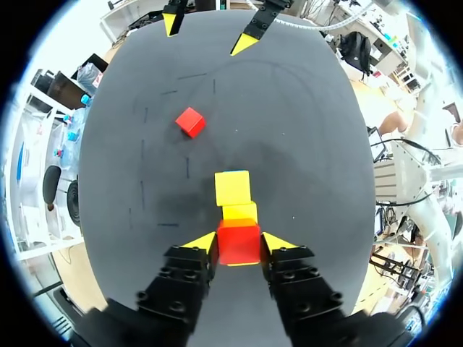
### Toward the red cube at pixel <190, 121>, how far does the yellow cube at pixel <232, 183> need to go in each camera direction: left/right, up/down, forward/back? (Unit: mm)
left 63, up 86 and forward 65

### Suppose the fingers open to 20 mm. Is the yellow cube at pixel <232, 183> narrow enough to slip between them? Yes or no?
no

